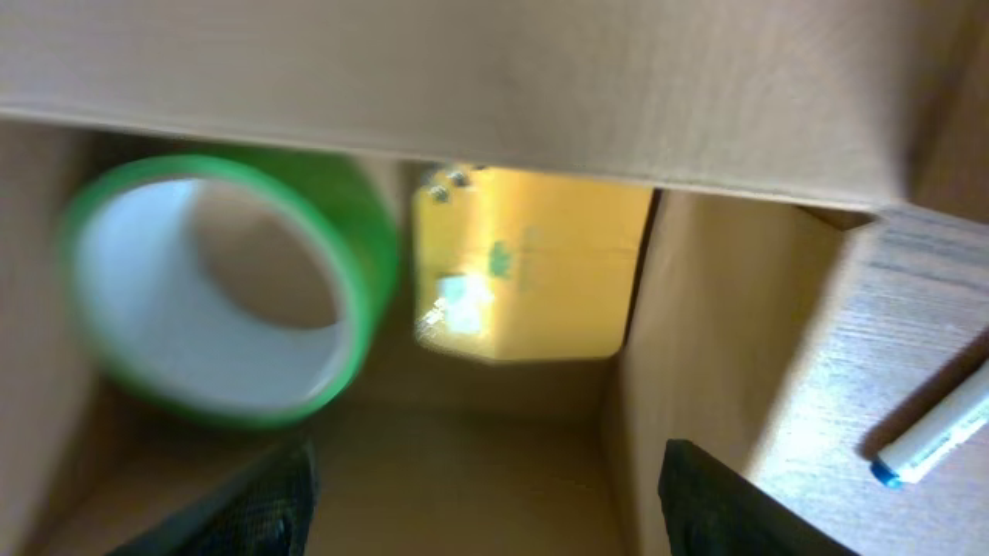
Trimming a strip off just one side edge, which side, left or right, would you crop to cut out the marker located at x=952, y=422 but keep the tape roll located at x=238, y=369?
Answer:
right
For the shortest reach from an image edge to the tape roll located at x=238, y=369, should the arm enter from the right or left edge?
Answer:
left
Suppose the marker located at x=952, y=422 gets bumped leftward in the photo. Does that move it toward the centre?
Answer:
yes
